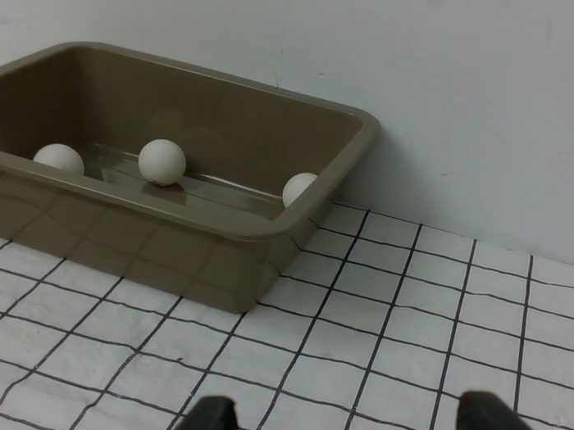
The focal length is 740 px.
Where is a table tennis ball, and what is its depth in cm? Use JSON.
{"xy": [161, 158], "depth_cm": 60.0}
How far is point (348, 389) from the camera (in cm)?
44.4
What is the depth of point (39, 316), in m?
0.464
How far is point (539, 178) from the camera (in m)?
0.566
